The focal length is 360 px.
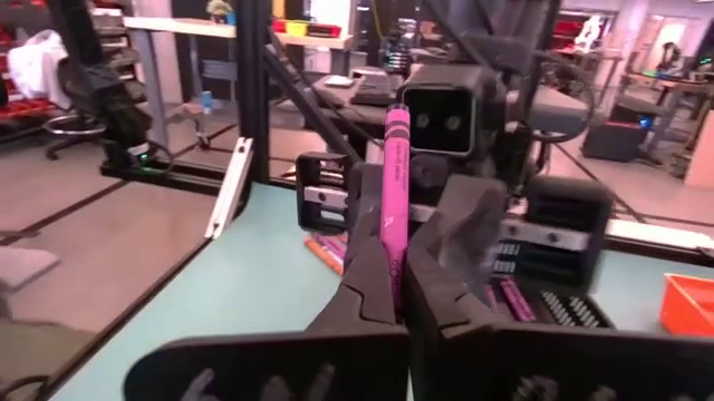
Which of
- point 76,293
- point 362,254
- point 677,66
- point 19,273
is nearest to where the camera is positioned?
point 362,254

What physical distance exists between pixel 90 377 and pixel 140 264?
1.610 meters

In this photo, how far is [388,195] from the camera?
4.44 inches

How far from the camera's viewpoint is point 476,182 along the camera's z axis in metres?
0.179

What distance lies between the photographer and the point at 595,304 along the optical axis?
1.178 feet

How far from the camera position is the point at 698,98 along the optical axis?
3.700m

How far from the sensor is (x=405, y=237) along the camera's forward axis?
0.352 ft

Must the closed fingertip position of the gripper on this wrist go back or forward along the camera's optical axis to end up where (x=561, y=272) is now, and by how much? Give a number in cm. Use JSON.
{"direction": "forward", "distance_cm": 8.2}

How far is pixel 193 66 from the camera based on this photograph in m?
2.605

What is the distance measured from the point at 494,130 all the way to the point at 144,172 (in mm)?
575

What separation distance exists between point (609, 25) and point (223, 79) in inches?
179.40

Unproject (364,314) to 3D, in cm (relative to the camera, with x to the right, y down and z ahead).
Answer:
(0.0, 2.0, 6.5)

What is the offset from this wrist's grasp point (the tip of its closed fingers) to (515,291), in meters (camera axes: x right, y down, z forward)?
(0.177, 0.090, 0.329)

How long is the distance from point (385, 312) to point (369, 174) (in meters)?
0.168

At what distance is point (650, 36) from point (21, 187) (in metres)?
6.079

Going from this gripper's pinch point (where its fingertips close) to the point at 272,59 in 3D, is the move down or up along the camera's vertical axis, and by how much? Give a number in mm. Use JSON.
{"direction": "up", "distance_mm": 207}

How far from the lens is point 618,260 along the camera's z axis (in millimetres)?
533

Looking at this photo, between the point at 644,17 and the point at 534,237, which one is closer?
the point at 534,237

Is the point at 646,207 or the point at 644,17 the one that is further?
the point at 644,17

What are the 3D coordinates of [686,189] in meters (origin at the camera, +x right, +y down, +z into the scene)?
(3.019, -0.118, 3.321)

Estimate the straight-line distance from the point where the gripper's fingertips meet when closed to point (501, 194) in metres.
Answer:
0.096

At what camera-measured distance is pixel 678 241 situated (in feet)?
1.853

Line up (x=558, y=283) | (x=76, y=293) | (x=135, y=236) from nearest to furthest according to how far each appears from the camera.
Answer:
(x=558, y=283), (x=76, y=293), (x=135, y=236)

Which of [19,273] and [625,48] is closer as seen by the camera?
[19,273]

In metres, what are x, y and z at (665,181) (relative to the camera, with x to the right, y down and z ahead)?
(2.992, -0.213, 3.522)

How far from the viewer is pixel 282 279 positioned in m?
0.419

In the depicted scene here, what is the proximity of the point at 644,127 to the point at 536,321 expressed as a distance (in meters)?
4.401
